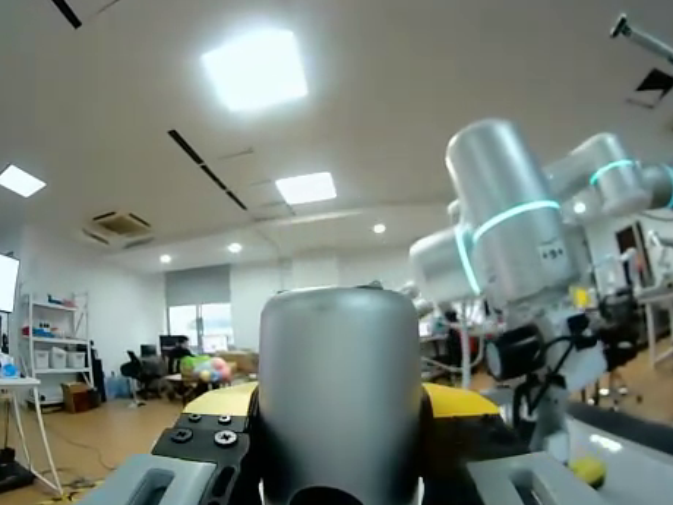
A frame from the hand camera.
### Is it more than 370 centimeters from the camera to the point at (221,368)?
no

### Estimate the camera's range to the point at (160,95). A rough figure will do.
about 174 centimeters

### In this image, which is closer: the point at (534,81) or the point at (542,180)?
the point at (542,180)

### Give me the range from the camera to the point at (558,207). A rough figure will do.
about 25 centimeters

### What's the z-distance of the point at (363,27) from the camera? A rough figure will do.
about 152 centimeters

